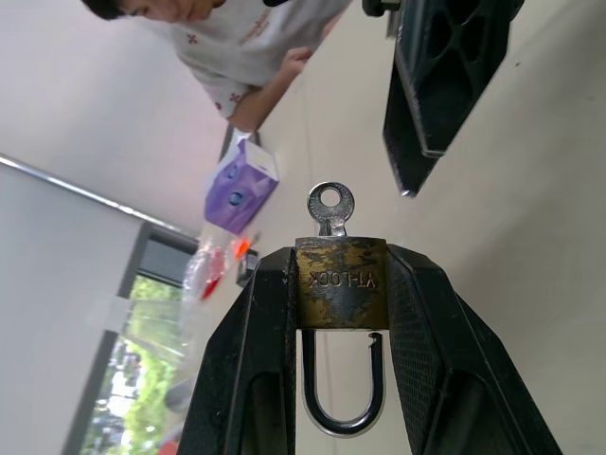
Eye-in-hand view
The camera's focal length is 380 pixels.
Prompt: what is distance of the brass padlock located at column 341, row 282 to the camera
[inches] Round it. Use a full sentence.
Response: Measured from the camera, the brass padlock located at column 341, row 282 is 4 inches away.

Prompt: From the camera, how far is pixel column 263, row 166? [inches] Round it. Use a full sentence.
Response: Looking through the camera, pixel column 263, row 166 is about 22 inches away.

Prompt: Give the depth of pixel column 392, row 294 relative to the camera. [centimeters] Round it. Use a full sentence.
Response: Pixel column 392, row 294 sits 9 centimeters from the camera.

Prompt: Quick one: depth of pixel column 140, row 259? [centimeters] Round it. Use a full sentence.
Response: In this image, the depth of pixel column 140, row 259 is roughly 108 centimeters.

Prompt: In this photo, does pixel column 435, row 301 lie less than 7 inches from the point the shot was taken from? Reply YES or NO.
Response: YES

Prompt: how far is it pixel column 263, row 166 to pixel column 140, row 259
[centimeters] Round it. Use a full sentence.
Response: As the crow flies, pixel column 263, row 166 to pixel column 140, row 259 is 69 centimeters.

